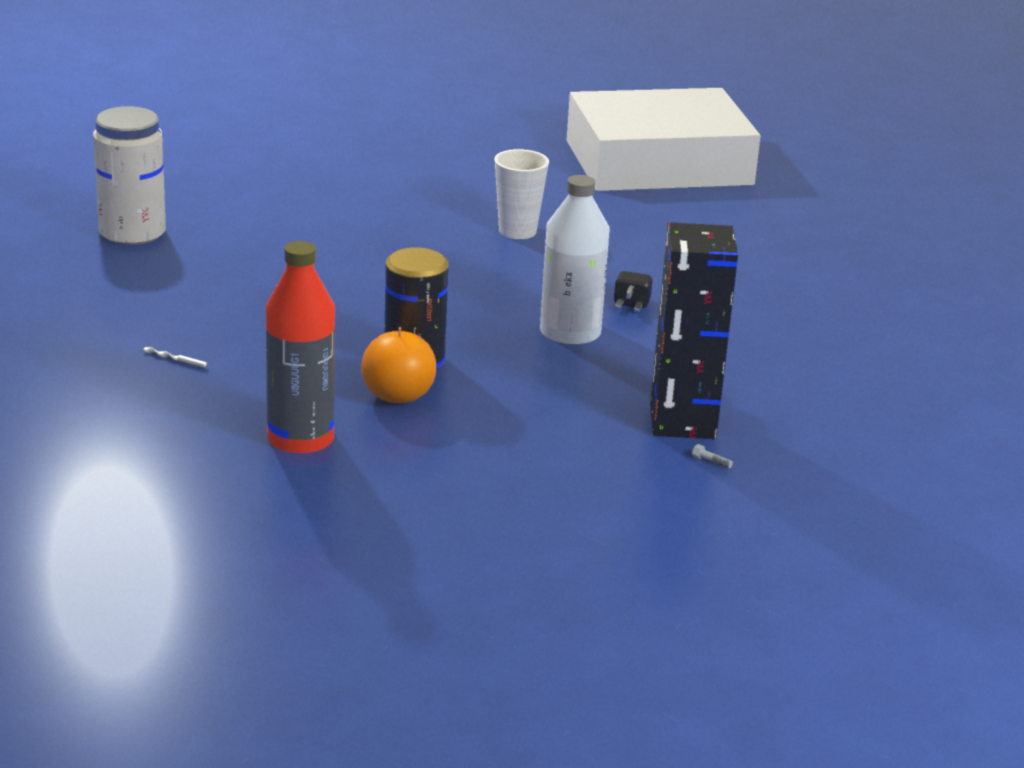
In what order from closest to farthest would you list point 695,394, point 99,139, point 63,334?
point 695,394 → point 63,334 → point 99,139

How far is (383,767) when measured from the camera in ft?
5.083

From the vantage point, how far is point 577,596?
5.785 feet

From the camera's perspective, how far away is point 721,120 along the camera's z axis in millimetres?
2592

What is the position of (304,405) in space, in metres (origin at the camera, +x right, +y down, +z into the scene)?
(-0.203, 0.021, 1.925)

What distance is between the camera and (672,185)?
2566mm

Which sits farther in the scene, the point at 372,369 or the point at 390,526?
the point at 372,369

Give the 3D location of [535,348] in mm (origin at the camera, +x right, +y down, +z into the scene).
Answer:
(26, -39, 2166)

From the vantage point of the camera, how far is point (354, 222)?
2428mm

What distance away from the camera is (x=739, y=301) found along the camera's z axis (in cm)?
229.2

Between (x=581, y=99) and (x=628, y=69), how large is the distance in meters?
0.336

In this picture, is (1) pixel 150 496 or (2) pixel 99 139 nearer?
(1) pixel 150 496

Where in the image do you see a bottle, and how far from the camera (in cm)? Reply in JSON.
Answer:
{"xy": [575, 267], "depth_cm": 213.3}

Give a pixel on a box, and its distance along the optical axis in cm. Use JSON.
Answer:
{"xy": [662, 139], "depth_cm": 253.0}

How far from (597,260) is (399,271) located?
0.230 m

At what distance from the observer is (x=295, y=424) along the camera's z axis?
1935 mm

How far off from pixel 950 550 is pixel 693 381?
0.307 m

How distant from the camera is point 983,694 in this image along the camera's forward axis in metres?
1.669

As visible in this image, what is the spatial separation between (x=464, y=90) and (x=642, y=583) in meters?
1.226
